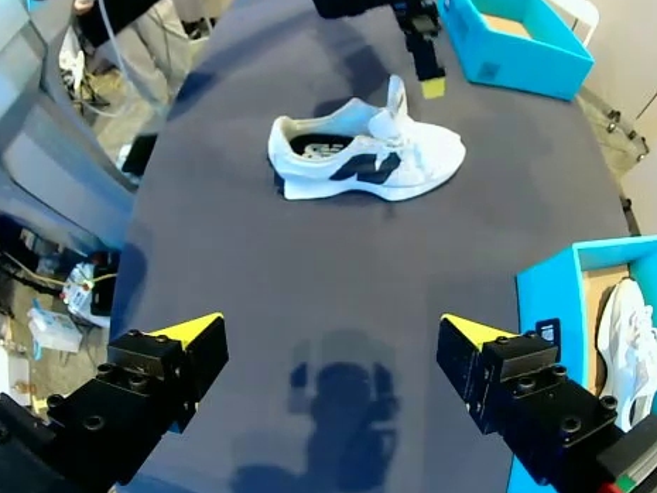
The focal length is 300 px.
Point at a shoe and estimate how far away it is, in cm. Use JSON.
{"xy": [365, 147], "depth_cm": 36.8}
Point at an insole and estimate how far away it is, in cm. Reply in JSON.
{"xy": [315, 146], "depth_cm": 42.6}
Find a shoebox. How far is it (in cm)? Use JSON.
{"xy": [513, 41], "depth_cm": 42.6}
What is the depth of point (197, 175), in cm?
47.7
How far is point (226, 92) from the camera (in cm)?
56.0
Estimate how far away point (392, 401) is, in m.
0.322
